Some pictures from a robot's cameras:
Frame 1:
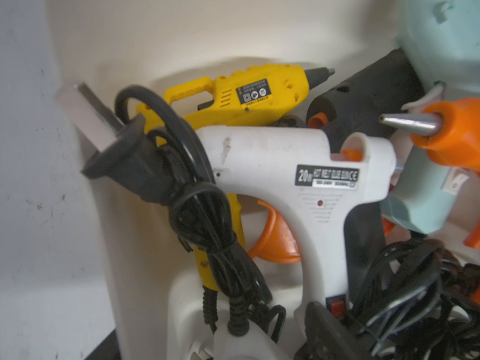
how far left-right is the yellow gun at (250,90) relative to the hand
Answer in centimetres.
Right by 2.1 cm
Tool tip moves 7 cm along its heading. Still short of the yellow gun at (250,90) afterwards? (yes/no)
No
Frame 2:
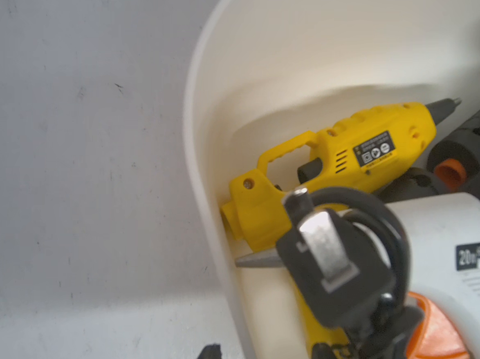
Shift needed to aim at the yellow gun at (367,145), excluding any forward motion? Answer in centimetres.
Right by 5.5 cm, up by 4.8 cm
